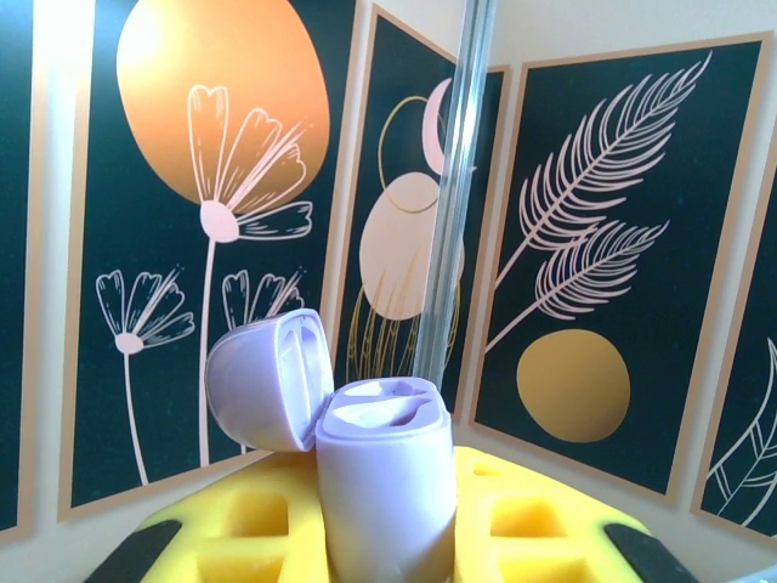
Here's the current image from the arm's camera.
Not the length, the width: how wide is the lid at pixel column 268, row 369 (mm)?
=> 23 mm.
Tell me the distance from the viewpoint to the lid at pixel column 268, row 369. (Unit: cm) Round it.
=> 7 cm.
